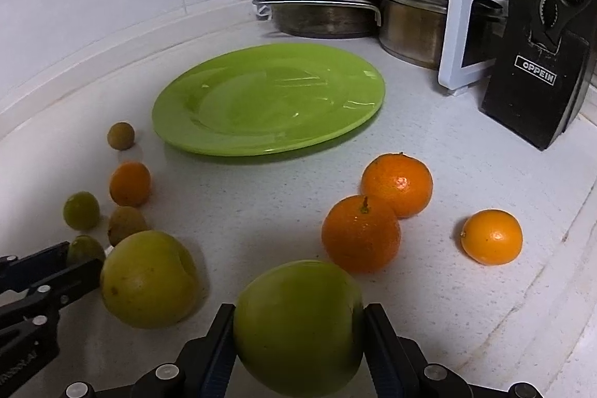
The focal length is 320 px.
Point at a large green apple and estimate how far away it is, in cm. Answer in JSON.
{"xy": [297, 321], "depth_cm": 9.0}
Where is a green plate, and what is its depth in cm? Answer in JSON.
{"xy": [268, 99], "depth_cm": 28.8}
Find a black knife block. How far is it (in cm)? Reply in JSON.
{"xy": [536, 89], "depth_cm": 20.9}
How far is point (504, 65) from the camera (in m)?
0.225
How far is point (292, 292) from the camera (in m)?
0.095
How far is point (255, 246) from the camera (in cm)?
18.6
